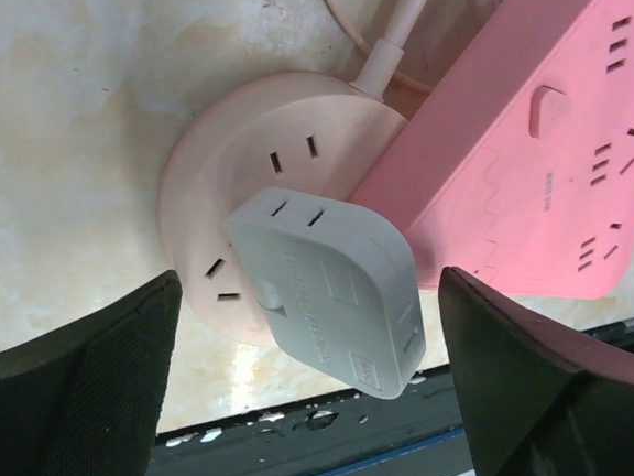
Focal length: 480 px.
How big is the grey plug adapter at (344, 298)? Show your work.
Physical size ≈ 6.7 cm
Opposite edges: (296, 191), (389, 397)
Apparent size = √((389 - 296)² + (397 - 191)²) = 226 px
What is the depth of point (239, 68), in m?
0.158
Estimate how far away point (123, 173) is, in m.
0.158
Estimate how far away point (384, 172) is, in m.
0.153
